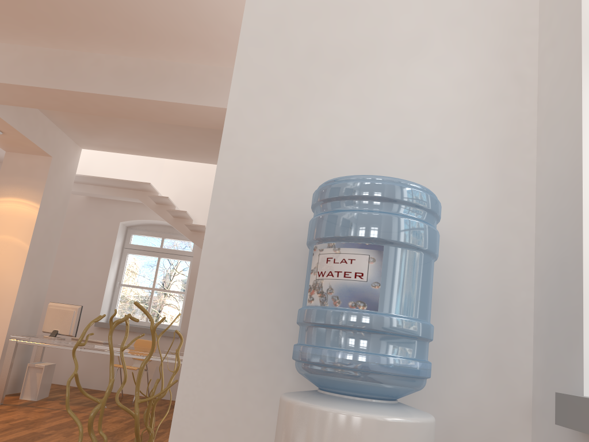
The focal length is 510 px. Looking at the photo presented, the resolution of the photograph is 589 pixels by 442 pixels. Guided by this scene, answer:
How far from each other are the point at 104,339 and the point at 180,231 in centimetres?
212

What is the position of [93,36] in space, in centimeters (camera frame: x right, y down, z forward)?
(-175, -160, 443)

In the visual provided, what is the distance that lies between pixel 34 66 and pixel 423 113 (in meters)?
4.15

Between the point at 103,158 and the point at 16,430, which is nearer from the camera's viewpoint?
the point at 16,430

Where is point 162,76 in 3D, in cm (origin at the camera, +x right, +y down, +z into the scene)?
(-120, -131, 464)

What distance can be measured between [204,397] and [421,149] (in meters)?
1.12

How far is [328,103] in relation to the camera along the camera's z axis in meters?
1.87

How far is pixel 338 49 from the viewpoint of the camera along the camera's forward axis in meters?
1.92

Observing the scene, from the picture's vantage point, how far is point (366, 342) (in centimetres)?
124

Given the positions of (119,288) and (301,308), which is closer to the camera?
(301,308)

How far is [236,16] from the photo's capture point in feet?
12.8

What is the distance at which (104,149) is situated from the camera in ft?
24.0

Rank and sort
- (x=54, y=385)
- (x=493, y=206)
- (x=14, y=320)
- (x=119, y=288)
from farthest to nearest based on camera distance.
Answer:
(x=119, y=288) → (x=54, y=385) → (x=14, y=320) → (x=493, y=206)

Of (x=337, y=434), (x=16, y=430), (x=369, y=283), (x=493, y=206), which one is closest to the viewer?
(x=337, y=434)

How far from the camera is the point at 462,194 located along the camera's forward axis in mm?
1776

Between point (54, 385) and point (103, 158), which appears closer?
point (54, 385)

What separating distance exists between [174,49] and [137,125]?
2.05m

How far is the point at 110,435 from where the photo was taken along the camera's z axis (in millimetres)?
4780

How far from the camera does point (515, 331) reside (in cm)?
166

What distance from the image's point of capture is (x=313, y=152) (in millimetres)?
1823

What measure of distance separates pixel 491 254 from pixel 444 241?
0.16 metres

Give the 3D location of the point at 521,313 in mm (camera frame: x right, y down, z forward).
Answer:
(747, 303, 1675)

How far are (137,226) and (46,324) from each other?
277cm
